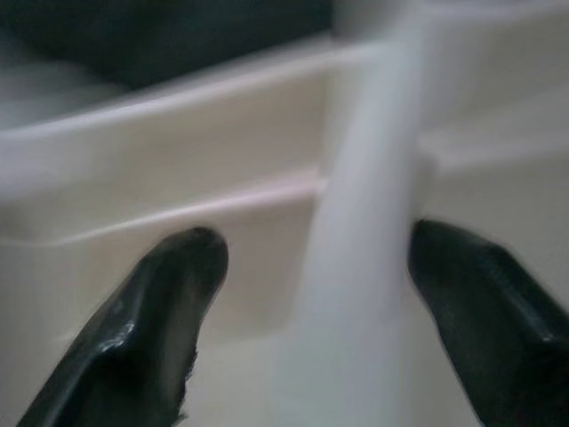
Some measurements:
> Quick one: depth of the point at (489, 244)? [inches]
3 in
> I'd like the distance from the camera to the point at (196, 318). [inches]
3 in
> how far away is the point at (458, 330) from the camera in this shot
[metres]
0.08 m
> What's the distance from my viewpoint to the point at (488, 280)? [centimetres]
7 cm
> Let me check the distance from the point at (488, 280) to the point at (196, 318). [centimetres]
6 cm
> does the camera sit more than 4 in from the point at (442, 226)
nope
